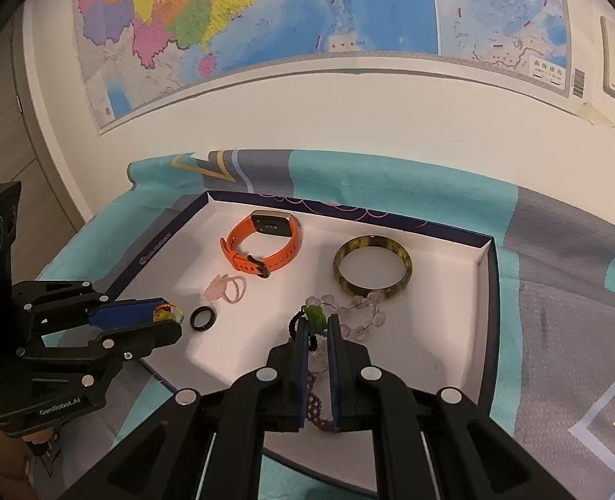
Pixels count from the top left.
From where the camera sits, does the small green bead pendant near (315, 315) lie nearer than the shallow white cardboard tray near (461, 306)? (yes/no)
yes
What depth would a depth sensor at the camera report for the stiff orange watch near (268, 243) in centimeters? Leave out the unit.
24.3
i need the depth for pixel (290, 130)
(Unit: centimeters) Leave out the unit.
28.7
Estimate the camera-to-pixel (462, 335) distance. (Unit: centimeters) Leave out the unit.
14.7
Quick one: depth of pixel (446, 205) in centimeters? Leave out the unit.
23.3
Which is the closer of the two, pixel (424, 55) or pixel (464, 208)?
pixel (424, 55)
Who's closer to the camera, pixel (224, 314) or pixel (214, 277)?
pixel (224, 314)
